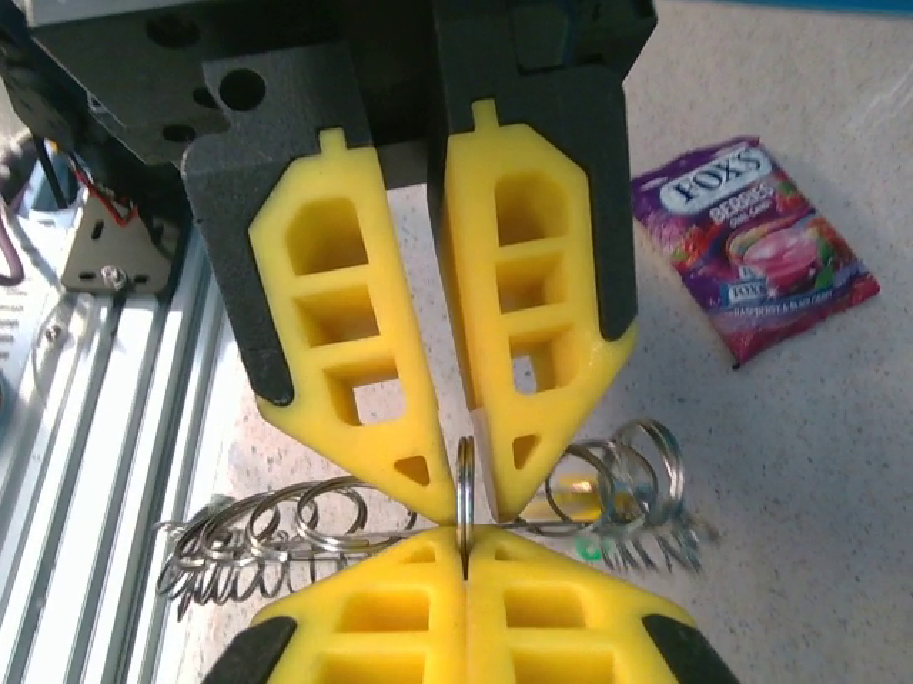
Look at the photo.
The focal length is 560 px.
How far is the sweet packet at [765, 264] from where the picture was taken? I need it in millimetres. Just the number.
385
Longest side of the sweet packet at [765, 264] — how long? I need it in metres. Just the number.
0.159
